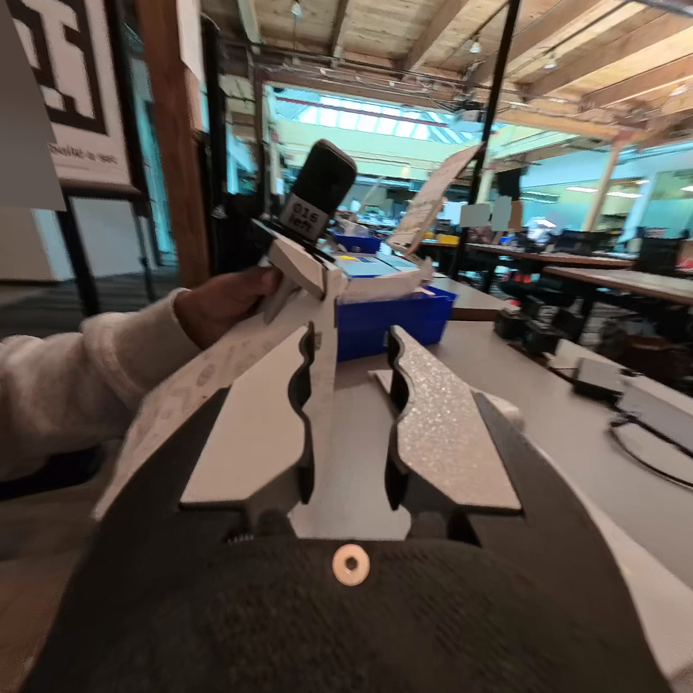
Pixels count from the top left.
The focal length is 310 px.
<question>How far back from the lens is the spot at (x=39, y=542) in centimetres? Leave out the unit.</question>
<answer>89.7</answer>
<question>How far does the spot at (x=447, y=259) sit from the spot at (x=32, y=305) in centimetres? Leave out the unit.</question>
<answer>458.6</answer>
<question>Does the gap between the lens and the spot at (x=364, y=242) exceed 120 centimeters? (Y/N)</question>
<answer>Y</answer>
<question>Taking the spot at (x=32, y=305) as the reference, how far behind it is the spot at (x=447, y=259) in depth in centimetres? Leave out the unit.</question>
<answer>162.7</answer>
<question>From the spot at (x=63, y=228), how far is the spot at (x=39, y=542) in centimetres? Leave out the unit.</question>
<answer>97.8</answer>
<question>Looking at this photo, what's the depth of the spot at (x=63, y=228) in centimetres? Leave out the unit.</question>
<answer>47.5</answer>
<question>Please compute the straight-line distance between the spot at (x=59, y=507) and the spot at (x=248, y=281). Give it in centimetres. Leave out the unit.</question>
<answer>131.1</answer>
